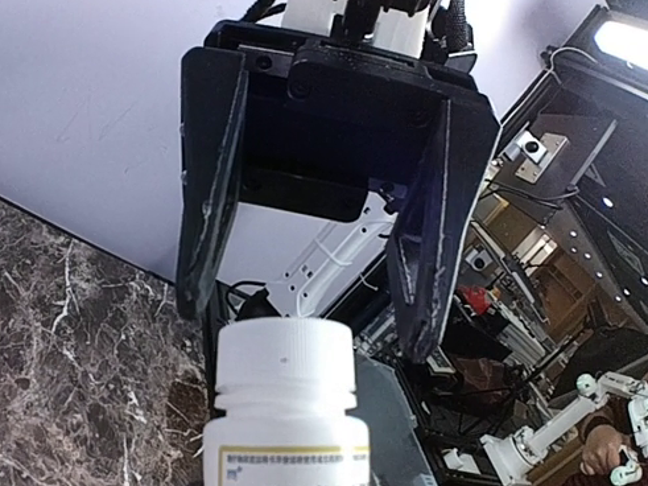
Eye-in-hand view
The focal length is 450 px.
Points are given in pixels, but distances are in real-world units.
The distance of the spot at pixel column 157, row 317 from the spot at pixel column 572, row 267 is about 582.3cm.
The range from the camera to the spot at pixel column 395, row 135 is 15.7cm.
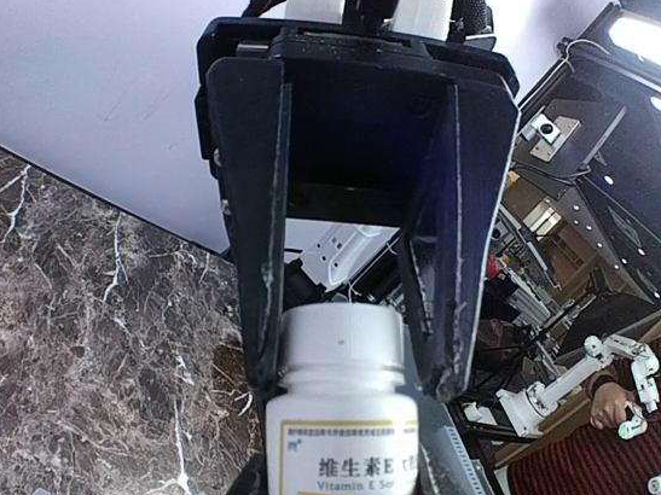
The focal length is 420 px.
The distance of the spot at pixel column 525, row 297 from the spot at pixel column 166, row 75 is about 400.2cm.
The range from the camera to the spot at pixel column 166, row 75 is 57.6cm.
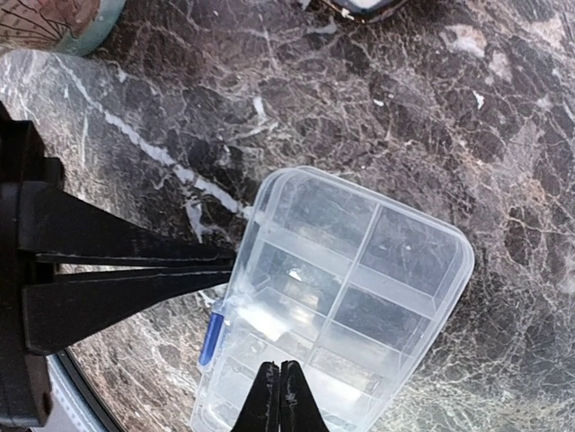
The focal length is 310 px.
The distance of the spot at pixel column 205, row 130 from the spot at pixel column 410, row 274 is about 9.9cm.
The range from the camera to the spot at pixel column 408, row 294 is 9.9cm.
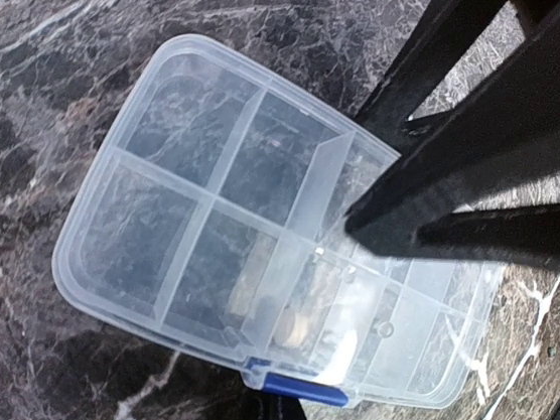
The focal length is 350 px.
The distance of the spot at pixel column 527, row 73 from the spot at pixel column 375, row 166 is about 6.5cm.
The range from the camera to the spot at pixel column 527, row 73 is 3.5cm.
